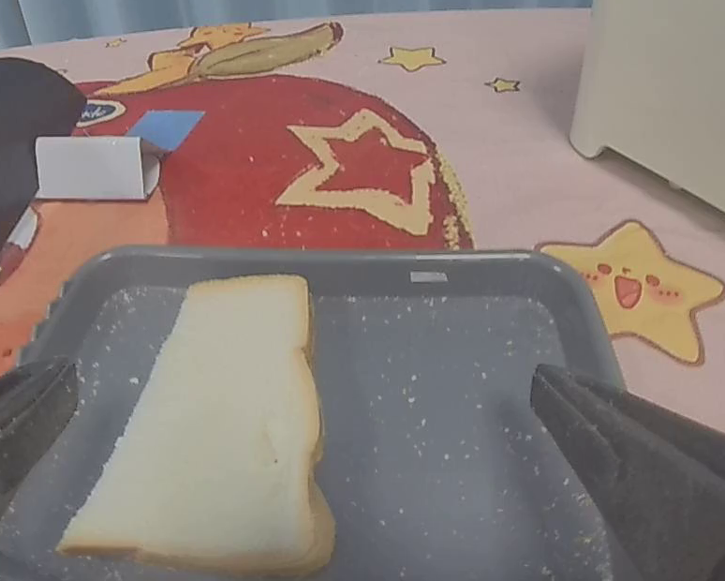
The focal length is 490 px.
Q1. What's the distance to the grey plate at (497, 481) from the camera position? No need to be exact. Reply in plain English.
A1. 0.11 m from the camera.

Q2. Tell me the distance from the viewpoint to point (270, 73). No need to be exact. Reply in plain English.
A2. 0.28 m or so.

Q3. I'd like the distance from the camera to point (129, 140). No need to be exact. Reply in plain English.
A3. Around 0.18 m.

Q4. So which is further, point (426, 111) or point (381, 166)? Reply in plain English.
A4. Point (426, 111) is the more distant one.

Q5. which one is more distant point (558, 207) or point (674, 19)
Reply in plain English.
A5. Probably point (558, 207).

